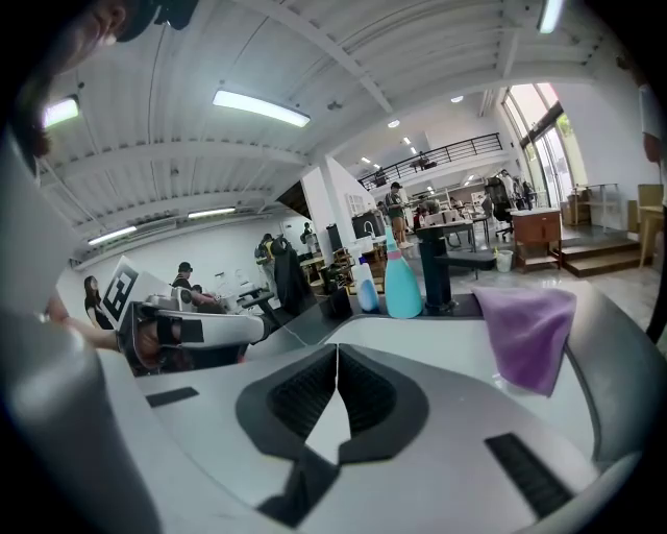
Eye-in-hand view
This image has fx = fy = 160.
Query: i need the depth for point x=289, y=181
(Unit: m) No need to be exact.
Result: About 3.53 m
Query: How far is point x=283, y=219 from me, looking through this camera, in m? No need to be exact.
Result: About 5.73 m
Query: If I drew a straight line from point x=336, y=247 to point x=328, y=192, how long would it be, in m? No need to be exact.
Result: About 1.33 m
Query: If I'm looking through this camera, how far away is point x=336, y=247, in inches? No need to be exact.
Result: About 150 in
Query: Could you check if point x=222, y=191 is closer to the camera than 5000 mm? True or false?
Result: True
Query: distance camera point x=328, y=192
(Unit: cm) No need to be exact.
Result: About 299 cm
